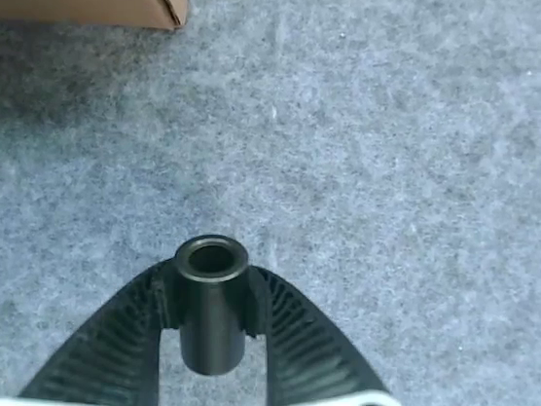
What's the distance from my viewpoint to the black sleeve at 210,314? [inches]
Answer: Looks like 4 inches.
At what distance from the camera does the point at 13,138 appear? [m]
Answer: Somewhere near 0.15 meters.
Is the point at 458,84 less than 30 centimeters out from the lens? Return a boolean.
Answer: True
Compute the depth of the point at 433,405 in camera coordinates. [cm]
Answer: Looks like 17 centimeters.
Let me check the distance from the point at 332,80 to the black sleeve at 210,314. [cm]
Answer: My estimate is 9 centimeters.
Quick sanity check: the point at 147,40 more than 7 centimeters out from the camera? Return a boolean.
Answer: True
